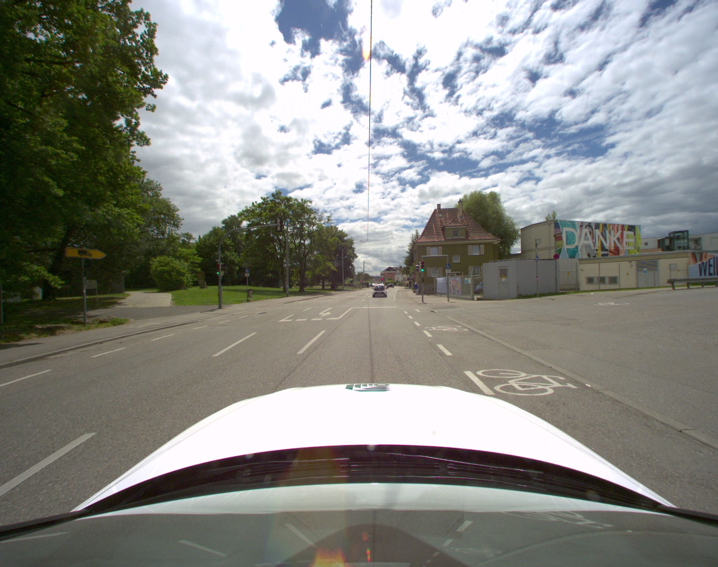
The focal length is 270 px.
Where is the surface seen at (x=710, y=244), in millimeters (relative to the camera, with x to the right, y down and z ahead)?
(74743, -7903, 57931)

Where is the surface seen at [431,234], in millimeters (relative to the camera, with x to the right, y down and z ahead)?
(9293, -6448, 37133)

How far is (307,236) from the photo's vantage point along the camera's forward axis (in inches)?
1759

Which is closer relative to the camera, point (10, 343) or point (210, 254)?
point (10, 343)

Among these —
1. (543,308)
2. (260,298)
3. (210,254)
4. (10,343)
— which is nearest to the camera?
(10,343)

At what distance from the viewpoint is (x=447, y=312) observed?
13.9 m

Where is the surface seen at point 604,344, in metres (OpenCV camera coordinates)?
(5.33, 1.37, 5.95)

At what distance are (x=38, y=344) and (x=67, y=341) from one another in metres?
0.60

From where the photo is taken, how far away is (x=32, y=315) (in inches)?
666

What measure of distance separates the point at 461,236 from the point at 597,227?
25.7m

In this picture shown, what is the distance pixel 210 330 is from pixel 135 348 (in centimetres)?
287

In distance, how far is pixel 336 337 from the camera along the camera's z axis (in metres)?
7.92

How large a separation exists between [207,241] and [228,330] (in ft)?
206

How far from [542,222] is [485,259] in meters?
15.1

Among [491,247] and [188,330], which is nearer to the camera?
[188,330]

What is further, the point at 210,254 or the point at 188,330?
the point at 210,254

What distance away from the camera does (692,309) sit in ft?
30.7

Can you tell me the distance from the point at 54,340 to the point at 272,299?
21.8m

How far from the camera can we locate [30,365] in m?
6.46

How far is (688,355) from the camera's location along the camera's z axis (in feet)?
16.0

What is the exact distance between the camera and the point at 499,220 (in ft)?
148

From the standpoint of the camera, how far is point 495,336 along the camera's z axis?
7381 millimetres

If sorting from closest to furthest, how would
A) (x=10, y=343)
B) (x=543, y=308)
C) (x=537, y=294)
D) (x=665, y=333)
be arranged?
(x=665, y=333) → (x=10, y=343) → (x=543, y=308) → (x=537, y=294)
